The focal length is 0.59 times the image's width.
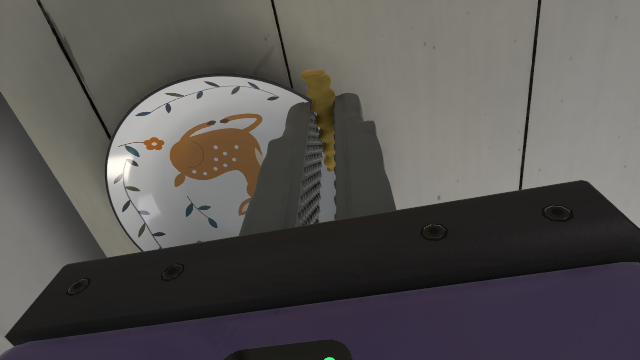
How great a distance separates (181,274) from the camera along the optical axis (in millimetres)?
74

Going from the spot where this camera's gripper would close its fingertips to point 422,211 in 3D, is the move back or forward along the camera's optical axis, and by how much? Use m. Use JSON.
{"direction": "back", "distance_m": 0.110}

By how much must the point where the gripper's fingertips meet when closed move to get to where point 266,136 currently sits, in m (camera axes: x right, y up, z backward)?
(-0.045, 0.006, -0.113)

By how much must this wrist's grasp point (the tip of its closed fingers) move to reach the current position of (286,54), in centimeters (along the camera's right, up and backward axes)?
(-2.8, 6.1, -8.8)

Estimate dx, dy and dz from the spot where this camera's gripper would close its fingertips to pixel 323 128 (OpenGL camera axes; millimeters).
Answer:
(-2, -4, 6)

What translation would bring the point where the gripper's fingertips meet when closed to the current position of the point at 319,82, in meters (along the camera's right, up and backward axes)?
(-0.004, 0.014, 0.018)

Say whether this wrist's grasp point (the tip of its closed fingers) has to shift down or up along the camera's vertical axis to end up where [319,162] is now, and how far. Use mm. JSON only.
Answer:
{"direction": "down", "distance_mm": 20}

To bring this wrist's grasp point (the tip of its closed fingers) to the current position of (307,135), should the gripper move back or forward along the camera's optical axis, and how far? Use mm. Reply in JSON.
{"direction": "back", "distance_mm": 36}

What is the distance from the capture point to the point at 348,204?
0.099 m

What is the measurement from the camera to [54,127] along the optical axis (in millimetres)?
304

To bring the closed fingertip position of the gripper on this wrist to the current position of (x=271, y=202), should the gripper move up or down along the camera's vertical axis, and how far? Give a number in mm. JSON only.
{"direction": "down", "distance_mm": 34}

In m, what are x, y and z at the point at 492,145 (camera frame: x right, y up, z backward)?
(0.138, 0.028, -0.306)

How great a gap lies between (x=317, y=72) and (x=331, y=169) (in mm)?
48

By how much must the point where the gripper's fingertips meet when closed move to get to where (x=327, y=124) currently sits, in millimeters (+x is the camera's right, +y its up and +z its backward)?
(0, -2, 8)

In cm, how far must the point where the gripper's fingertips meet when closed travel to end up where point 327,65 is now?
10.7

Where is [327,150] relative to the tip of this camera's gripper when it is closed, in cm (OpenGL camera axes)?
(0.0, -1.4, 0.1)

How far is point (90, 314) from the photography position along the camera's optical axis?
0.230 feet

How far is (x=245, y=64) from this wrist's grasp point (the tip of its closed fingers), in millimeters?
122
